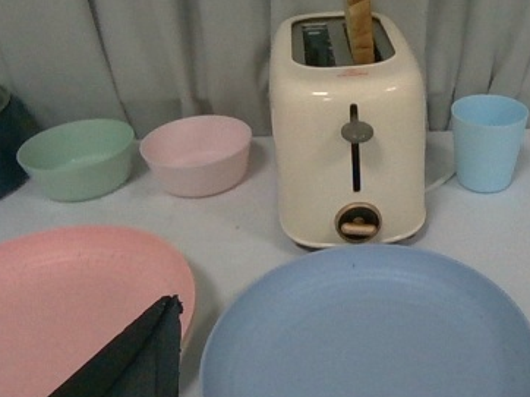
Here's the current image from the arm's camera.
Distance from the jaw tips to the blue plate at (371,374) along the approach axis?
20.1cm.
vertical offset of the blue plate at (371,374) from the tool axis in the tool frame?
Down 25.5cm.
